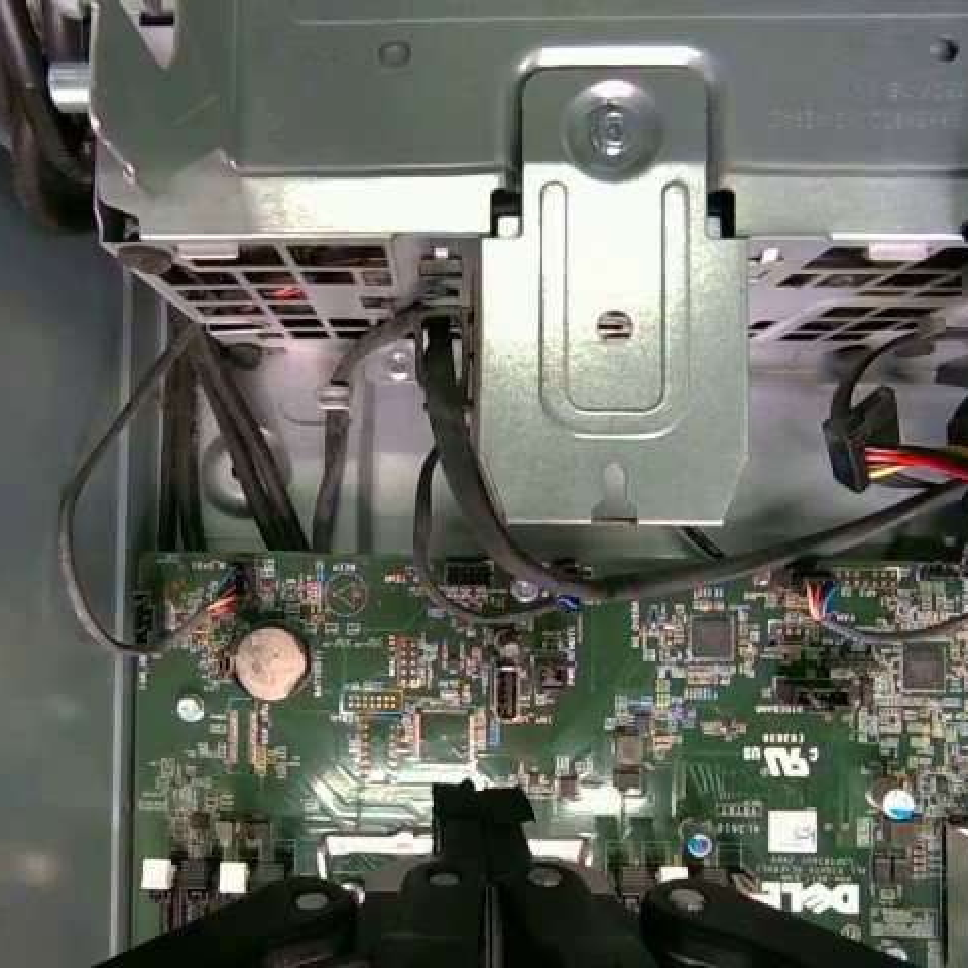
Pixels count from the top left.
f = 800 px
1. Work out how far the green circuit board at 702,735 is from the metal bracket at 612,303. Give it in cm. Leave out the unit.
13.5
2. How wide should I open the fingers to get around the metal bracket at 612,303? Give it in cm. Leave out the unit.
4.7
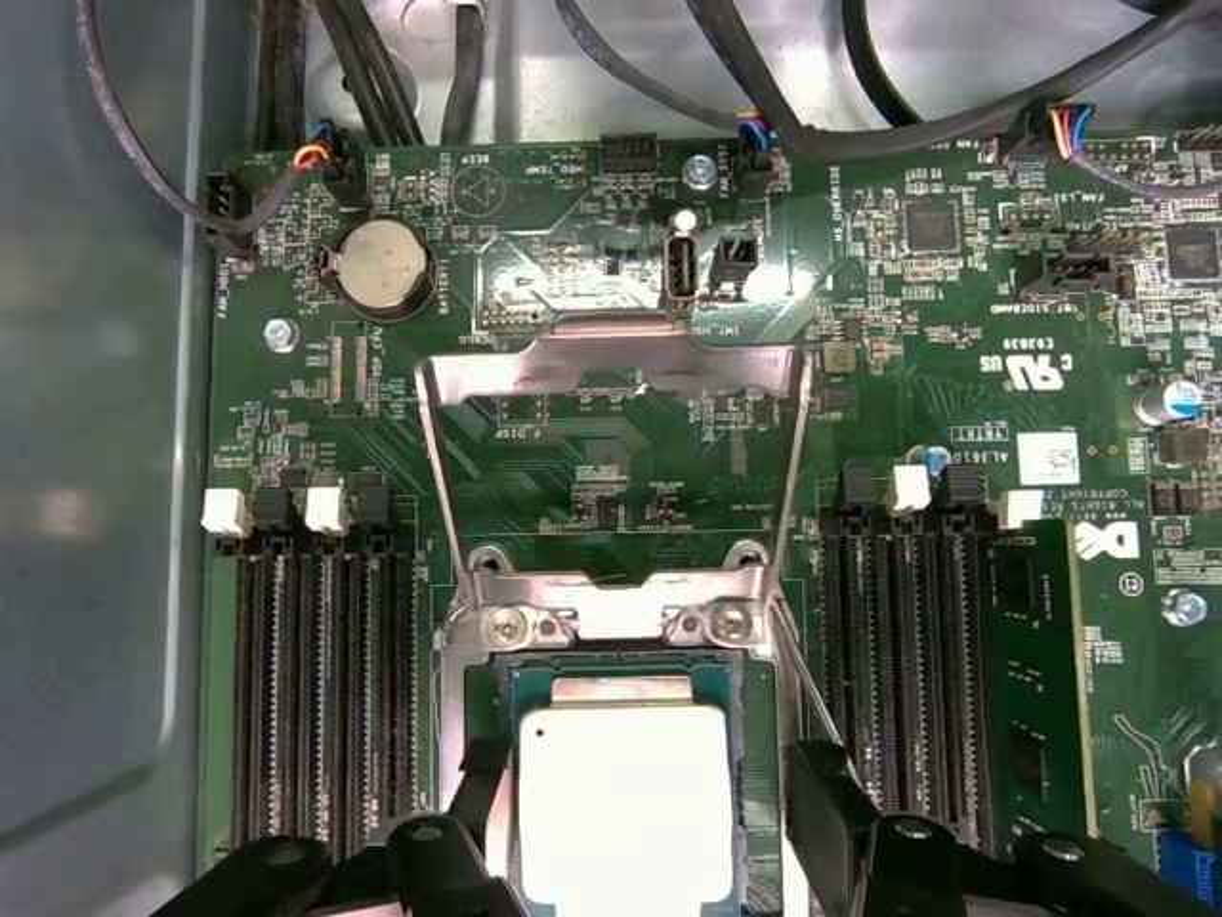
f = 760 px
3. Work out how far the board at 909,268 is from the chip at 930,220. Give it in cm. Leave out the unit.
1.2
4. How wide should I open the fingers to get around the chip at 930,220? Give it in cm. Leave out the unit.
1.1
